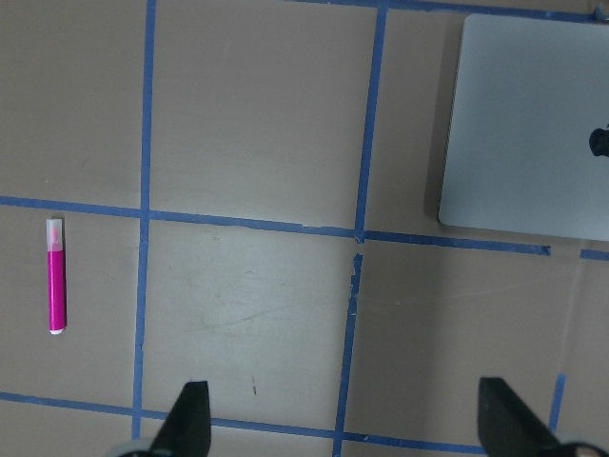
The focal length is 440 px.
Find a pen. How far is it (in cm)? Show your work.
Pixel: (57, 276)
Endpoints: (54, 218), (58, 333)
Size in pixels = √((58 − 54)² + (333 − 218)²) = 115 px
Actual size ≈ 13.4 cm
Distance = focal length × actual size / size in pixels = 440 × 13.4 / 115 = 51.3 cm
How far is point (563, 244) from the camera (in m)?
0.474
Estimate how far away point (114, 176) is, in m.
0.490
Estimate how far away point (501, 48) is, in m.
0.447
